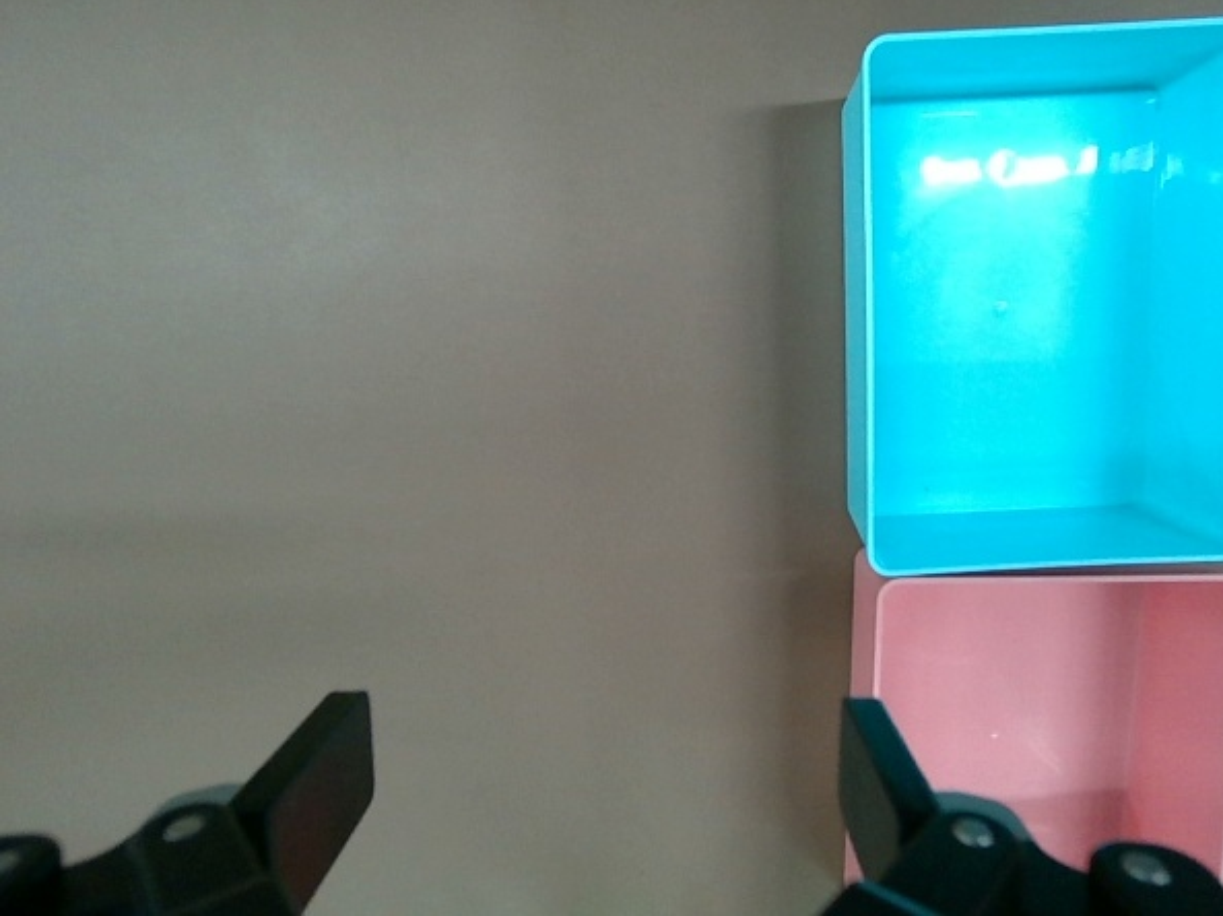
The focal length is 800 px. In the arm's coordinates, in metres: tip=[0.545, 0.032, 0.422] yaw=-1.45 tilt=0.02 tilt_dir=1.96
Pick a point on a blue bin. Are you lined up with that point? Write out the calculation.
Blue bin: pixel (865, 339)
Spot straight below the gripper: (656, 435)
Gap right in the image ≈ 0.129 m
Gap up in the image ≈ 0.069 m
Image right, in the arm's axes = (cos(yaw), sin(yaw)) = (cos(-1.45), sin(-1.45)) = (0.121, -0.993)
Image up, in the arm's axes = (-sin(yaw), cos(yaw)) = (0.993, 0.121)
Move = gap right * image right + gap up * image up = 0.129 * (0.121, -0.993) + 0.069 * (0.993, 0.121) = (0.084, -0.120) m
New position = tip + move = (0.545, 0.032) + (0.084, -0.120) = (0.629, -0.088) m
Distance to move = sqrt(0.084^2 + (-0.120)^2) = 0.146 m
Lined up (within 0.02 m)? 0.146 >= 0.02, so no
